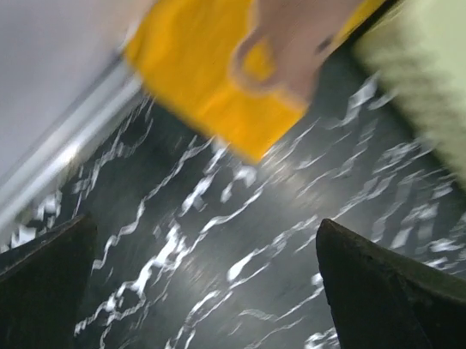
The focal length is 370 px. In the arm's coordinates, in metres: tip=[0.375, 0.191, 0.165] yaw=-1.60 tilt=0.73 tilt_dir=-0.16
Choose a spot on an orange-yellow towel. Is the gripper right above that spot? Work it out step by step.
Orange-yellow towel: pixel (227, 87)
Spot straight below the gripper: (187, 175)
Offset right in the image ≈ 0.026 m
Offset up in the image ≈ 0.065 m
Image right, in the arm's axes = (cos(yaw), sin(yaw)) = (cos(-1.60), sin(-1.60)) = (-0.029, -1.000)
Image up, in the arm's axes = (-sin(yaw), cos(yaw)) = (1.000, -0.029)
Move = offset right * image right + offset up * image up = 0.026 * (-0.029, -1.000) + 0.065 * (1.000, -0.029) = (0.064, -0.028) m
New position = tip + move = (0.375, 0.191) + (0.064, -0.028) = (0.439, 0.163) m
Length of the move = sqrt(0.064^2 + (-0.028)^2) = 0.070 m
Lined up (within 0.02 m)? 0.070 >= 0.02, so no
